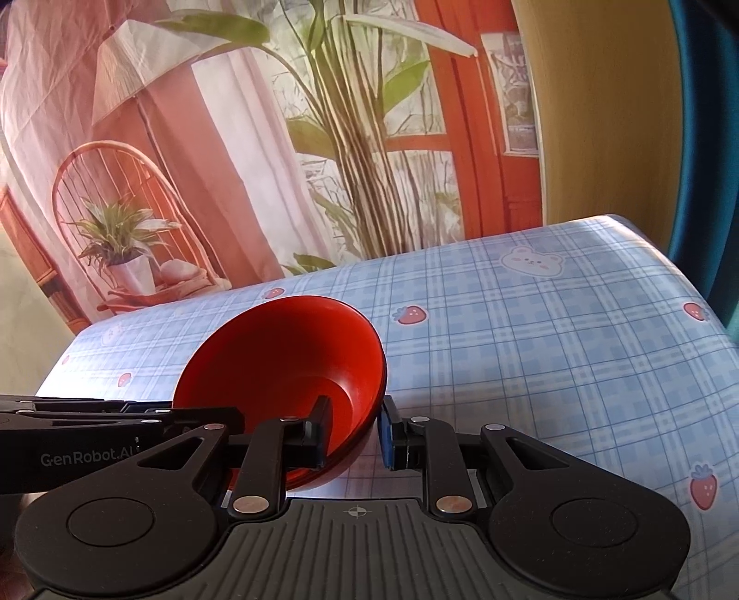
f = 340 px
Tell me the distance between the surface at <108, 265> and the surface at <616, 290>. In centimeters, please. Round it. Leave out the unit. 85
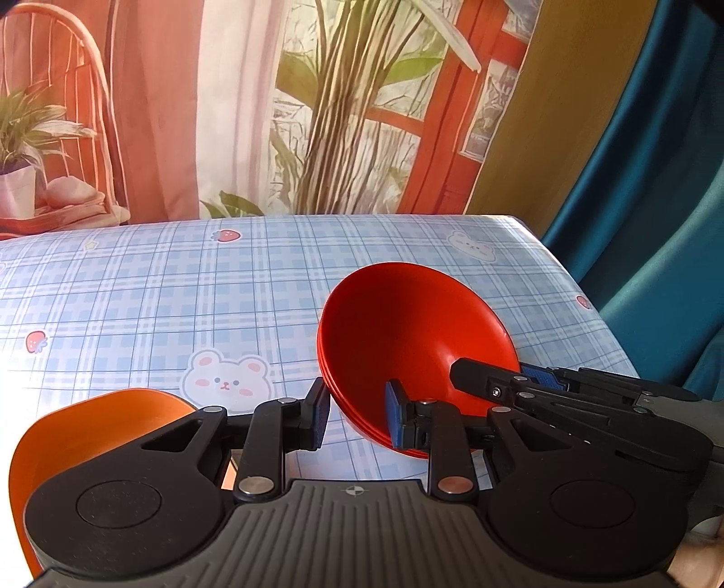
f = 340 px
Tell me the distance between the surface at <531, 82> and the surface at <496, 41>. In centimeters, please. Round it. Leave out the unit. 8
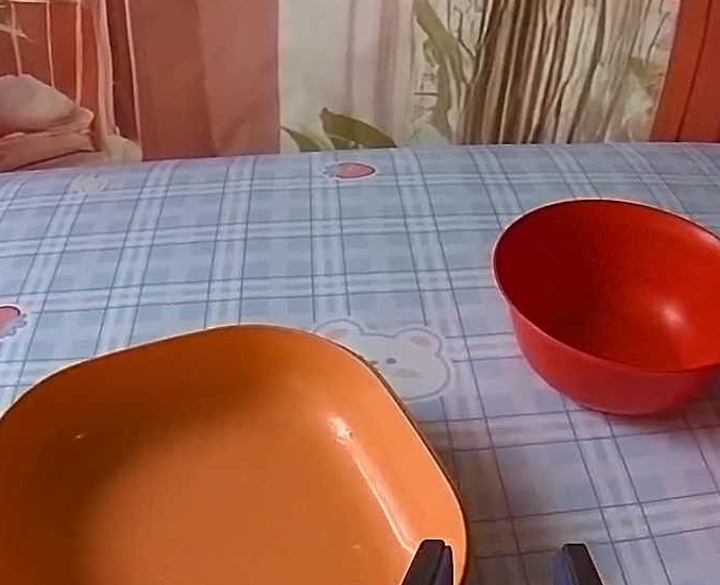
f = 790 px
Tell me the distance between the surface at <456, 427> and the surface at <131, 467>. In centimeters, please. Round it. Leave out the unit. 12
